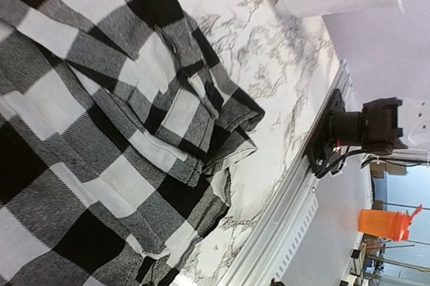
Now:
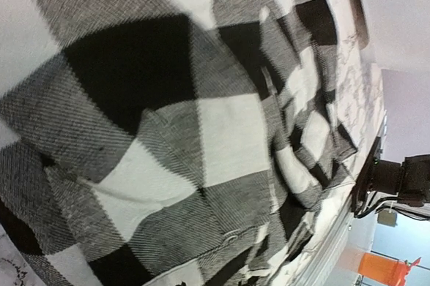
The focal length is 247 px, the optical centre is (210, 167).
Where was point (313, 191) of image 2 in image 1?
[185, 166]
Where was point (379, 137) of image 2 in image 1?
[337, 89]
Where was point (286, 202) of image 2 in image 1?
[165, 182]
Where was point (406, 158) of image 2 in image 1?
[364, 105]
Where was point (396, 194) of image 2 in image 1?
[360, 147]
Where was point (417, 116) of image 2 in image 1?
[378, 58]
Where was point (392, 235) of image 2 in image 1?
[407, 183]
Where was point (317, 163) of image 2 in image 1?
[183, 139]
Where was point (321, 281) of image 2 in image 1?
[289, 250]
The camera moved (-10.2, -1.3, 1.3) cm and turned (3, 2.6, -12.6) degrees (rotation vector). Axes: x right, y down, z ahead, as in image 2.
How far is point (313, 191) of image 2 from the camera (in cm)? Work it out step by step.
Same point in image 1: (185, 166)
Lens distortion: too large to triangulate
Depth: about 16.5 cm
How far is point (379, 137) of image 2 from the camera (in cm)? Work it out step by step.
Same point in image 1: (337, 89)
Lens distortion: too large to triangulate
Depth: about 44.4 cm
